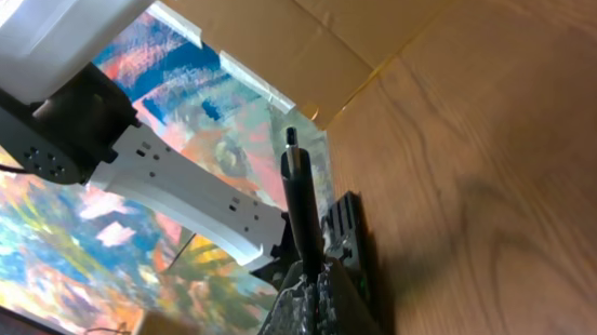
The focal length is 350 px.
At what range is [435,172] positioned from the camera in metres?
0.505

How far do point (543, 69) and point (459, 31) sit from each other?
267 millimetres

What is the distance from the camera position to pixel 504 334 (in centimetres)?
31.0

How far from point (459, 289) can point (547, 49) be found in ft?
1.116

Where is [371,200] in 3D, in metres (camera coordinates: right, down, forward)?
(0.125, 0.056, 0.599)

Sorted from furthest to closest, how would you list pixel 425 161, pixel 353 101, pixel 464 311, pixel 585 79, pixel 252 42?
pixel 353 101, pixel 252 42, pixel 425 161, pixel 585 79, pixel 464 311

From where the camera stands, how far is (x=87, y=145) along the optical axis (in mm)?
311

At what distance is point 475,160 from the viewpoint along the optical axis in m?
0.454

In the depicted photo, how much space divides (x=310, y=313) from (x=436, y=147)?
1.682 feet

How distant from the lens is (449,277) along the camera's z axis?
390mm

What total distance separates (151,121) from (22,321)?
812 millimetres

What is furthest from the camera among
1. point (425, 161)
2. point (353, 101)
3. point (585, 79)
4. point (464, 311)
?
point (353, 101)

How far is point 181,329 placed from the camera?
1.530m

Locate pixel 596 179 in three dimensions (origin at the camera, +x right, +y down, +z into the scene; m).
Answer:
(0.276, 0.011, 0.318)

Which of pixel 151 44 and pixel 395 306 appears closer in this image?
pixel 395 306

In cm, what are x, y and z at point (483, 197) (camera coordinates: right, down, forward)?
(21.9, 3.5, 41.0)

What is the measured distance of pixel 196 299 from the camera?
1.424m

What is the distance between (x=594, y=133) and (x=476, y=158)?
130 millimetres

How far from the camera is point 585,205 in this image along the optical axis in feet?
1.026

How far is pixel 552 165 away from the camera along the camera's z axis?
0.361 m

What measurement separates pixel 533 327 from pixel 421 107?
418 millimetres

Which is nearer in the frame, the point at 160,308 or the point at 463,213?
the point at 463,213

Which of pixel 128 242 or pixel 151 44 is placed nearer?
pixel 151 44
